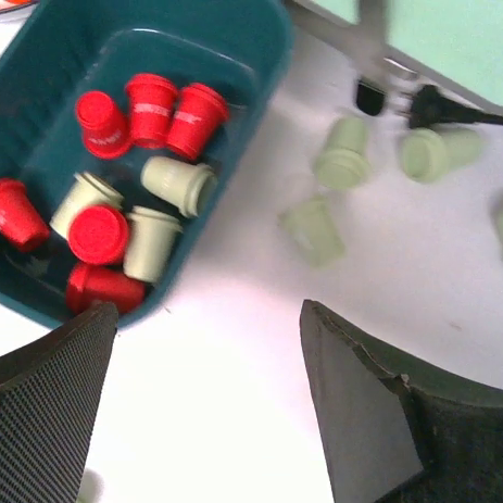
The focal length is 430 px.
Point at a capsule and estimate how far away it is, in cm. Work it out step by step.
Pixel: (99, 234)
Edges: (94, 265), (103, 205)
Apparent size = √((103 − 94)² + (265 − 205)²) = 61 px
Actual size ≈ 3.6 cm
Depth = focal length × actual size / apparent size = 430 × 3.6 / 61 = 25.4 cm
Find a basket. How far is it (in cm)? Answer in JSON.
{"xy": [276, 65], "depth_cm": 26.1}
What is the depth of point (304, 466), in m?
0.251
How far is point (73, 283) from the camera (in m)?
0.248
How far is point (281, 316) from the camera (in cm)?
27.4
